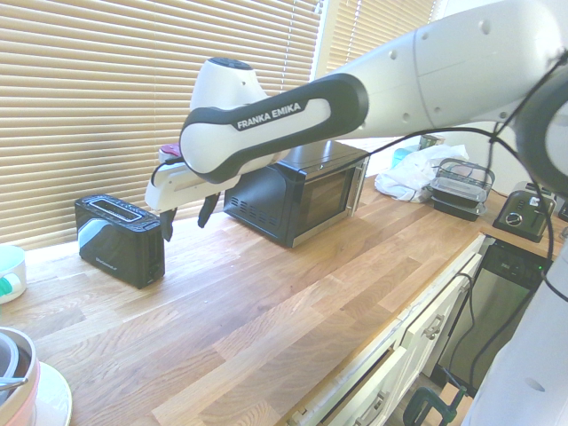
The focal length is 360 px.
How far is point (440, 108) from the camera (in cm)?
34.7
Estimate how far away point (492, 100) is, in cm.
32.8
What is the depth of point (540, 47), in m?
0.294
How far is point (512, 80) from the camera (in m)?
0.311
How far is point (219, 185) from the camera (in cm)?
67.8
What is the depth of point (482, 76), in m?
0.316
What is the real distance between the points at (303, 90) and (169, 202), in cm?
32.6
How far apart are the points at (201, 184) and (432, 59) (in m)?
0.424
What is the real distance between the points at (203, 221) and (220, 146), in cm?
33.7
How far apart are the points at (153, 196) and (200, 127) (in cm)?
19.3
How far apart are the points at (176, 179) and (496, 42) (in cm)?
45.2
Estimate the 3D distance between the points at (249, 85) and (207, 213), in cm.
30.1
